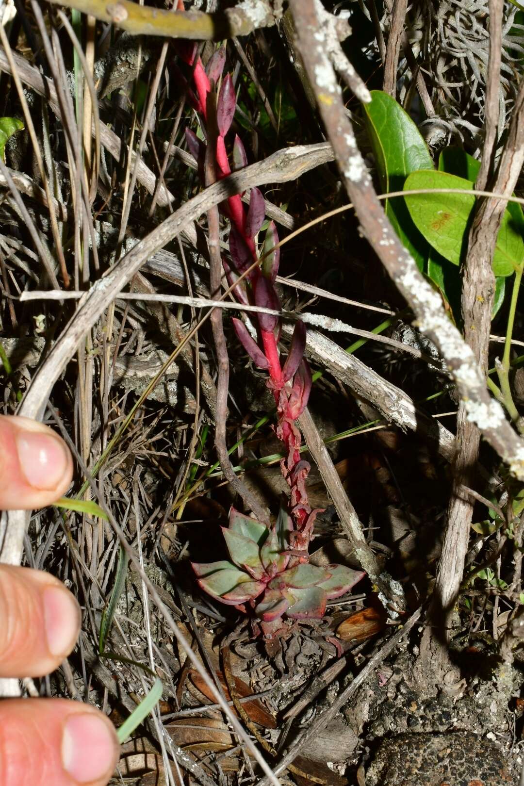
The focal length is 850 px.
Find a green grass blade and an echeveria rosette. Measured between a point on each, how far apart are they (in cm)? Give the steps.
Green grass blade: at (113, 599), depth ≈ 18.7 cm
Echeveria rosette: at (271, 572), depth ≈ 18.6 cm
Offset in the image plane ≈ 3.5 cm
Depth offset = 18.7 - 18.6 = 0.1 cm
Distance = √(offset in the image plane² + depth offset²) = √(3.5² + 0.1²) = 3.5 cm
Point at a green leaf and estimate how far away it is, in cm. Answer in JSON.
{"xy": [397, 163], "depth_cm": 16.5}
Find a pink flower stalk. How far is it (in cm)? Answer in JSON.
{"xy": [257, 291], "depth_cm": 16.3}
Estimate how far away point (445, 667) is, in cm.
19.1
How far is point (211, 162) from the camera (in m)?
0.159
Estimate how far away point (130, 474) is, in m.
0.226
